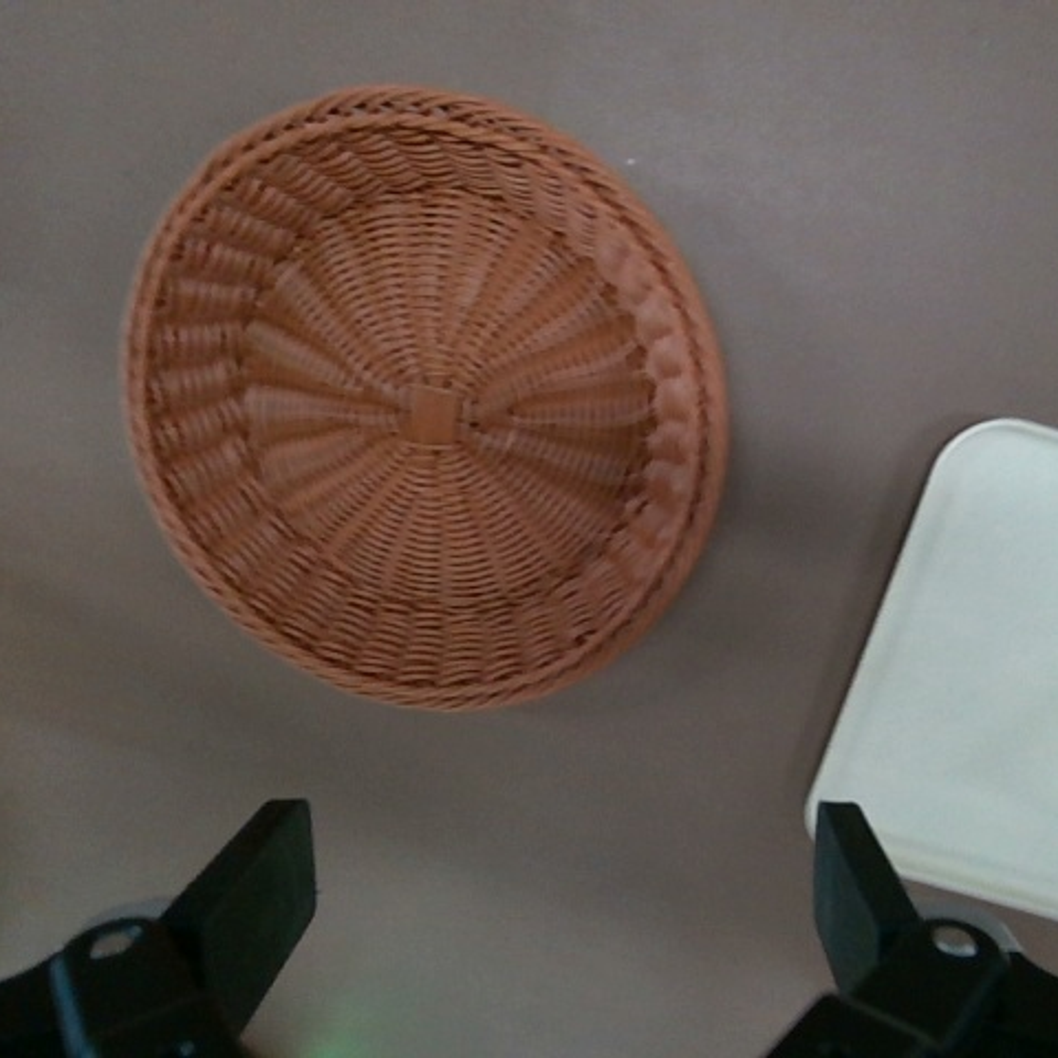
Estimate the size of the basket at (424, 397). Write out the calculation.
Physical size ≈ 28.8 cm
Edge pixels: (200, 172), (650, 623)
Size in pixels = √((650 − 200)² + (623 − 172)²) = 637 px
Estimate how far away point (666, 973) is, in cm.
54.5
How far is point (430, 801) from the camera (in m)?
0.526
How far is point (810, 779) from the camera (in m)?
0.496
